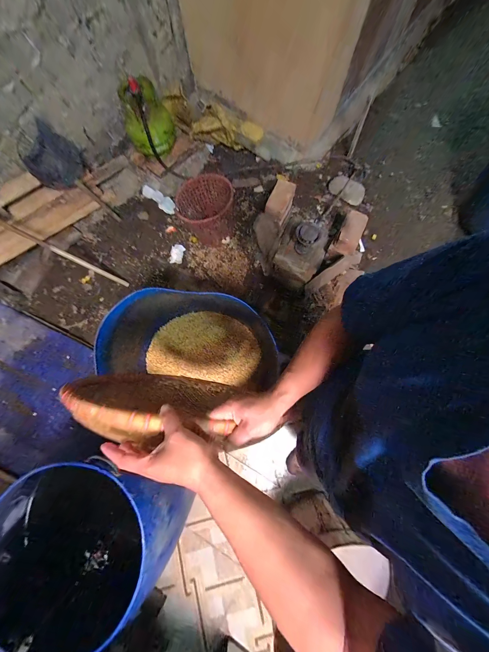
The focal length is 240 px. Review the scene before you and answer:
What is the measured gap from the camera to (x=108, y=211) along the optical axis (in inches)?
54.48

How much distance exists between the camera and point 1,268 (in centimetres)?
121.6

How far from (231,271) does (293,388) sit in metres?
1.03

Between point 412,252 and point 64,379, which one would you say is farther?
point 412,252

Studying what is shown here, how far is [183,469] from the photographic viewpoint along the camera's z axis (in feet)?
1.00

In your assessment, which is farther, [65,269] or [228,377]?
[65,269]

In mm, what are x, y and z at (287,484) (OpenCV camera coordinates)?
(221, 811, 1208)

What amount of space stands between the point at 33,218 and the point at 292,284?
1.34 metres

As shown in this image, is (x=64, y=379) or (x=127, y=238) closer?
(x=64, y=379)

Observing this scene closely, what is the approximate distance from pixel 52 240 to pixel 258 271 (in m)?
1.13

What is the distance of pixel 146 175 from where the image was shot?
4.848 feet

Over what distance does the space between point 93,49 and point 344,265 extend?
5.065 ft

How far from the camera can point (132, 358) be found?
42.25 inches

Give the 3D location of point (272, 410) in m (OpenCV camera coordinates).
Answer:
(0.046, 0.139, 0.388)

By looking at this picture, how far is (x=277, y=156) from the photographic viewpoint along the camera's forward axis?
1.45 metres

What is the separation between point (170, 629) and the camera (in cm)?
113.7

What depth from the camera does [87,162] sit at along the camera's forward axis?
1260 millimetres

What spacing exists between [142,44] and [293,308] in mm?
1541

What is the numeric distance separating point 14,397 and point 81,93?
1481mm

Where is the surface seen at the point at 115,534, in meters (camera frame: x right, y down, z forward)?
(-0.418, 0.676, 0.765)

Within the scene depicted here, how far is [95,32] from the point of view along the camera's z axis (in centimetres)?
102.5
